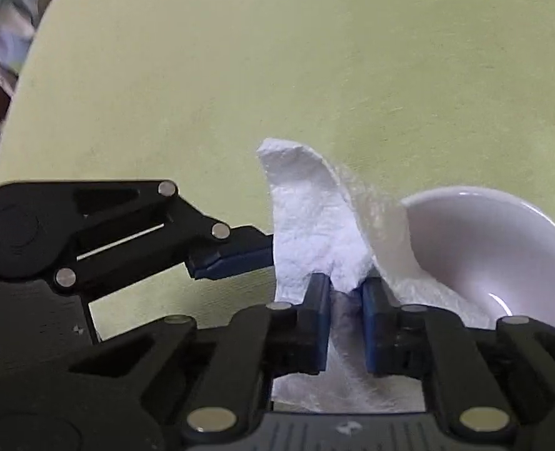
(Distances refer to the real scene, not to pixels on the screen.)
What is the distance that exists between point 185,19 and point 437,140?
0.264 m

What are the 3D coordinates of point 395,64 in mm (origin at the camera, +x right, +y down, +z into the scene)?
(81, -113, 304)

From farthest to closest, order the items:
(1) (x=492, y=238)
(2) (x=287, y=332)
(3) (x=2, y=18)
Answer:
(3) (x=2, y=18) → (1) (x=492, y=238) → (2) (x=287, y=332)

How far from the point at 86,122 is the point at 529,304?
353 mm

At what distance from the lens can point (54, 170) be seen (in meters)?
0.352

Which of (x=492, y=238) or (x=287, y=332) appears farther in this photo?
(x=492, y=238)

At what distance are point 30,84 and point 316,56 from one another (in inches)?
12.31

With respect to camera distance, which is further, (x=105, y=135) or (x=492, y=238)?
(x=105, y=135)

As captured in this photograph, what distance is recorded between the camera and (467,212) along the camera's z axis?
207 millimetres

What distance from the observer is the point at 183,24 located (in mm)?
390

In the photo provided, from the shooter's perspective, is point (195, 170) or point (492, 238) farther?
point (195, 170)

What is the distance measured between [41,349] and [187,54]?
0.276 metres

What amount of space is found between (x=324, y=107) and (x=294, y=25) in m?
0.095

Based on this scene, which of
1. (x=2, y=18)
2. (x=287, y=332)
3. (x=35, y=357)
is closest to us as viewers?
(x=287, y=332)

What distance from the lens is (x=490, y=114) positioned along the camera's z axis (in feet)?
0.871

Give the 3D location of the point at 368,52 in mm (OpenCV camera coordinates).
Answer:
(64, -126, 316)

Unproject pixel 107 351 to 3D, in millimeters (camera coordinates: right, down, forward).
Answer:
(-31, 23, 79)

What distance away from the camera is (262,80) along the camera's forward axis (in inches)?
12.94

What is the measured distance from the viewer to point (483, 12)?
0.307 metres

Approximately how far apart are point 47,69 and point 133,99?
0.157 metres

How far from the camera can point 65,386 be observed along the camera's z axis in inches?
2.60

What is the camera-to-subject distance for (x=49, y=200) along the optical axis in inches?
8.30

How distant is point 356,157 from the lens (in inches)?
10.95
